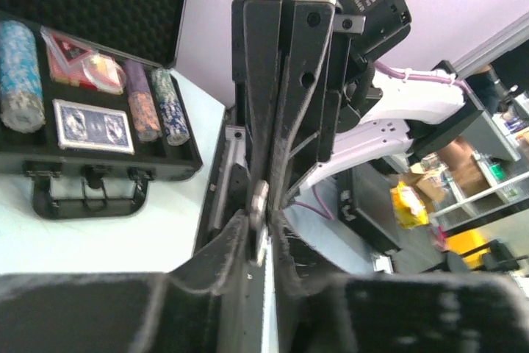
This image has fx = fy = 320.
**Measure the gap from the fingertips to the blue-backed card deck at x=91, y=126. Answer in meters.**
0.354 meters

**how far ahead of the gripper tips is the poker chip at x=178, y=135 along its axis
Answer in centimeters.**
29.6 centimeters

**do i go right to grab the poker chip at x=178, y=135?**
no

